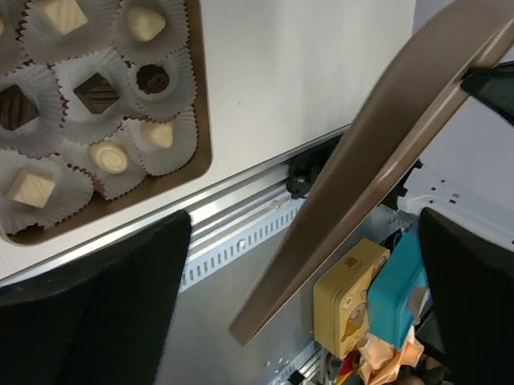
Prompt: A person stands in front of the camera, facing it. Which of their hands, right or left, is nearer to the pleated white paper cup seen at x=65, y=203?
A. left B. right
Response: B

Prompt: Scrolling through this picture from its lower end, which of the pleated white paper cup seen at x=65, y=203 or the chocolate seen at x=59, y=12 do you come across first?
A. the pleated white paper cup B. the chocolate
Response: A

